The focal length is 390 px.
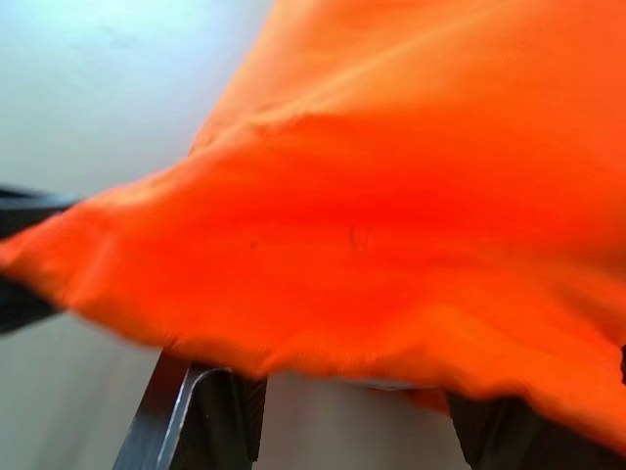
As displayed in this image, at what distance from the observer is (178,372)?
6.1 cm

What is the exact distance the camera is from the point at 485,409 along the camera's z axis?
0.220 feet

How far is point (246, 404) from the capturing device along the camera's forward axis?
7.0cm

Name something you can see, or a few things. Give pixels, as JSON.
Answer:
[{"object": "tube", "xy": [377, 385]}]
